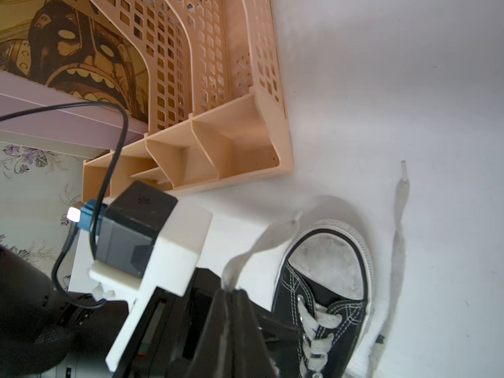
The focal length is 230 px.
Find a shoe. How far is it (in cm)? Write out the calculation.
Position in the image: (324, 289)
Opposite edges: (274, 297), (372, 300)
Size in the image = √((372 − 274)² + (300 − 297)²) = 98 px
Real size ≈ 9.2 cm
Depth = focal length × real size / size in the image = 230 × 9.2 / 98 = 21.6 cm
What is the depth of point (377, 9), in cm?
26.2
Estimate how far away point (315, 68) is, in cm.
29.1
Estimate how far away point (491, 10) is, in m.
0.21
